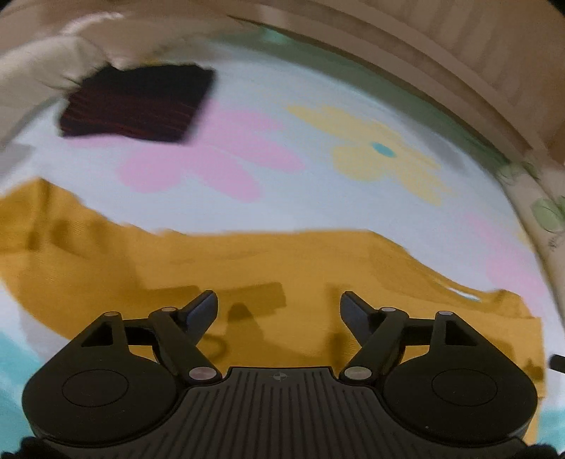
Operator: Give a pixel on a bed, and its distance along the optical axis in mm.
Robot: (317,92), 487 millimetres
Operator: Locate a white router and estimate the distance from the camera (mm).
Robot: I can't answer that: there isn't a white router in the photo.
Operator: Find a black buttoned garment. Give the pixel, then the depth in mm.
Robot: I can't find the black buttoned garment in this picture.
